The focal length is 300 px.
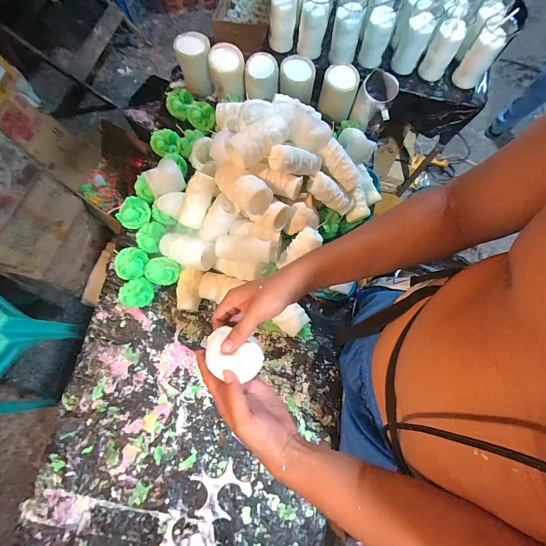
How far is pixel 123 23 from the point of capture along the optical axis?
147.5 centimetres

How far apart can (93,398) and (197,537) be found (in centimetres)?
34.4

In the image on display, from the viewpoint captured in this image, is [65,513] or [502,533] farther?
[65,513]

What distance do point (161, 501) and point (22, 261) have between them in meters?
0.939

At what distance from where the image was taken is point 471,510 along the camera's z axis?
0.297 meters

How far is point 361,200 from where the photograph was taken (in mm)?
684

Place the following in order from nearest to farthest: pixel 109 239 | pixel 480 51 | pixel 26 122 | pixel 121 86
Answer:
1. pixel 480 51
2. pixel 26 122
3. pixel 109 239
4. pixel 121 86

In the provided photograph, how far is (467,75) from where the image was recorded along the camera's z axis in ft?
2.495

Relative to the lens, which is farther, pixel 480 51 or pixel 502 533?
pixel 480 51

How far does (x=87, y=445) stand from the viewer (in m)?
0.608

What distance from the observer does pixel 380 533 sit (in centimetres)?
29.3

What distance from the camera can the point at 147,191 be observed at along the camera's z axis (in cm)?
69.3

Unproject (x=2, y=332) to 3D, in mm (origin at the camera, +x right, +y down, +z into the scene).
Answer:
(-837, 184, 924)

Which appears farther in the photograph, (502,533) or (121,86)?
(121,86)

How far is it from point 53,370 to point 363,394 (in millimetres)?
1417

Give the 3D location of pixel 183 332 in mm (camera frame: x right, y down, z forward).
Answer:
(-201, 135, 674)

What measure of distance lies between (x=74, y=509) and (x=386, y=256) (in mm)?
747

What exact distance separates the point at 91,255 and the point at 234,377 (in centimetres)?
123.9

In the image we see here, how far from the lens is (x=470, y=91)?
76.1 cm

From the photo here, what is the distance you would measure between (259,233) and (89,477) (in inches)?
23.43

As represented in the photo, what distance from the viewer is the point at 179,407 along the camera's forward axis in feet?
2.081

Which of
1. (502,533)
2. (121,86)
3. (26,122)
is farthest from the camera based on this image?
(121,86)

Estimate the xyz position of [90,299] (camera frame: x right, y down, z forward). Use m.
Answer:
(-0.831, 0.119, 1.361)
